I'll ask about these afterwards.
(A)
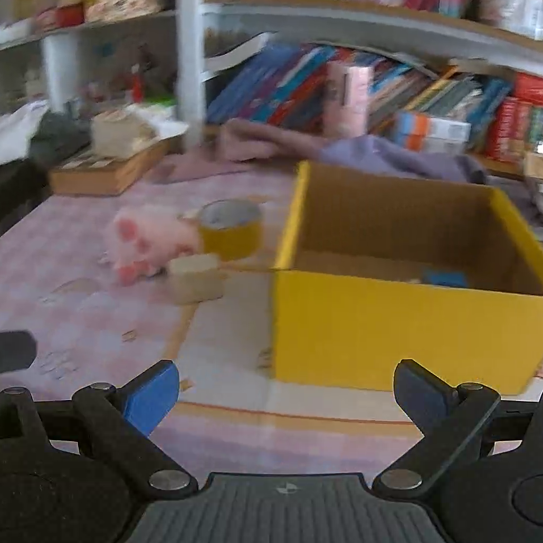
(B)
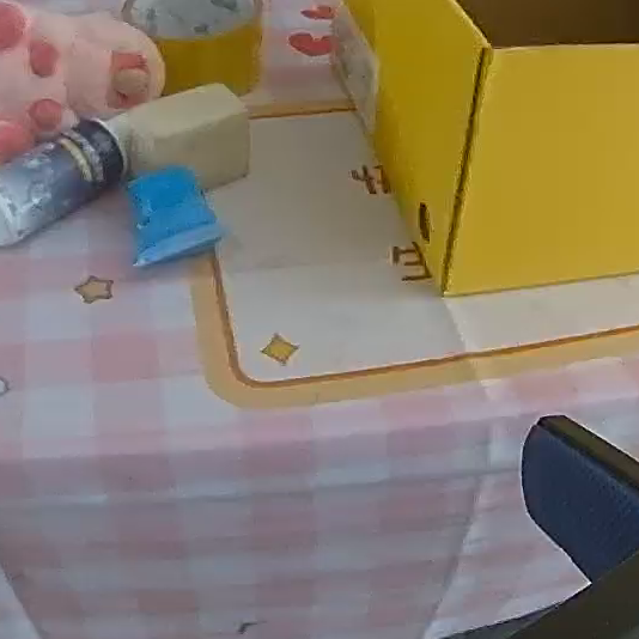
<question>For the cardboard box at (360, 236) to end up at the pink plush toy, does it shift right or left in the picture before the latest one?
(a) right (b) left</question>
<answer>(b) left</answer>
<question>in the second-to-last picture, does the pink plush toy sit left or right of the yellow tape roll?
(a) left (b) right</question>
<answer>(a) left</answer>
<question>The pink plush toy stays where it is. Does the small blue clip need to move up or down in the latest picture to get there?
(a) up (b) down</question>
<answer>(a) up</answer>
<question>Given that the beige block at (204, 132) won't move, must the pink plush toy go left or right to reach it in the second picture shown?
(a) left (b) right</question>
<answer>(b) right</answer>
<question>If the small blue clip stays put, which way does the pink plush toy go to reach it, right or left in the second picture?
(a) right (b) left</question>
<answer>(a) right</answer>
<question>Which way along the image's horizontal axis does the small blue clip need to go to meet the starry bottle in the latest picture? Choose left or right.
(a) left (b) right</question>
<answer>(a) left</answer>
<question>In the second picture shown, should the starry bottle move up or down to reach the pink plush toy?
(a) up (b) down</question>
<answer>(a) up</answer>
